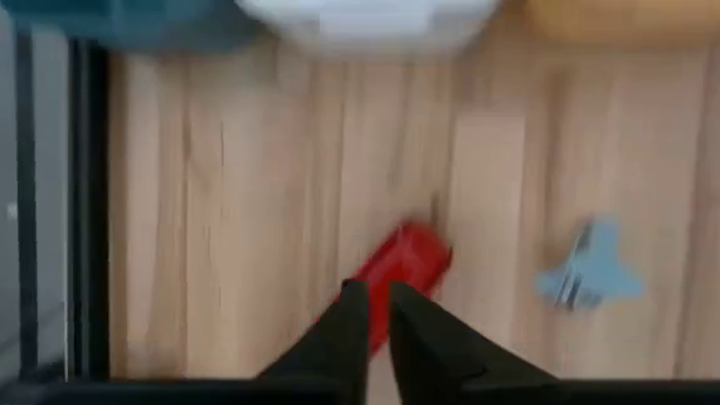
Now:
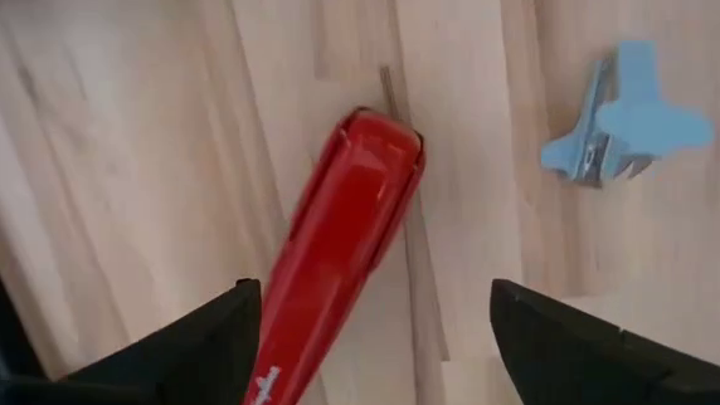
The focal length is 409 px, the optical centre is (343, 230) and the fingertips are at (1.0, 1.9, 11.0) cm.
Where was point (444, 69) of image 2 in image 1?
[477, 205]
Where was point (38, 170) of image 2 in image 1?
[168, 196]
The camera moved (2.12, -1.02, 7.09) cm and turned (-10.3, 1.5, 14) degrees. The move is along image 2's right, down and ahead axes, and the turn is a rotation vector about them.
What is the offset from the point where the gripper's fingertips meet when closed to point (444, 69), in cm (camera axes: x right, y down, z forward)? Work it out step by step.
Same point in image 1: (477, 205)
Lens distortion: small
With the camera's turn undone = (477, 205) rotated by (10.3, -1.5, -14) degrees = (450, 99)
Disparity in y = 99 − 69 = 30 px
Pixels from centre = 99 − 230 = -131 px
Depth = (focal length × move down − pixels from centre × move ahead) / disparity = (409 × (-1.02) − (-131) × 7.09) / 30 = (-417.18 − (-928.79)) / 30 = 511.61 / 30 = 17.1 cm
Right of the camera = (x − centre x) × depth / focal length = (444 − 343) × 17.1 / 409 = 4.2 cm
Down from the camera = (y − centre y) × depth / focal length = (69 − 230) × 17.1 / 409 = -6.7 cm
From the fingertips = (right, down, depth) − fingertips = (4.2, -6.7, 17.1) − (1.0, 1.9, 11.0) = (3.2, -8.6, 6.1) cm
Would the fingertips close on that exact spot? no
